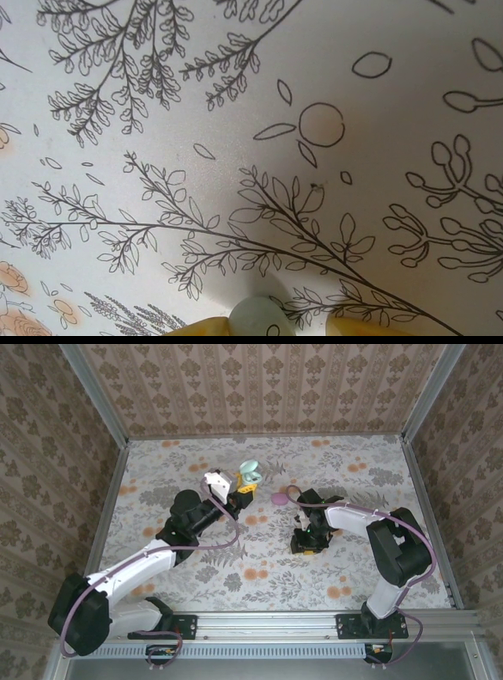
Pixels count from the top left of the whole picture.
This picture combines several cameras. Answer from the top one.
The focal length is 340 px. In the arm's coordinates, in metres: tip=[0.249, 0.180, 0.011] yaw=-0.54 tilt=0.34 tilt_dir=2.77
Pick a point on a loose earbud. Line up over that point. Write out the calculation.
Loose earbud: pixel (262, 333)
Where the gripper would land: (281, 331)
Offset right in the image ≈ -0.003 m
Offset up in the image ≈ 0.004 m
Image right, in the arm's axes = (cos(yaw), sin(yaw)) = (cos(-0.54), sin(-0.54)) = (0.858, -0.514)
Image up, in the arm's axes = (-sin(yaw), cos(yaw)) = (0.514, 0.858)
Move = offset right × image right + offset up × image up = -0.003 × (0.858, -0.514) + 0.004 × (0.514, 0.858) = (-0.001, 0.005) m
Goal = tip + move = (0.249, 0.180) + (-0.001, 0.005) = (0.248, 0.185) m
Distance to move = √((-0.001)² + 0.005²) = 0.005 m
Lined up before the move (within 0.02 m)? 0.005 < 0.02, so yes
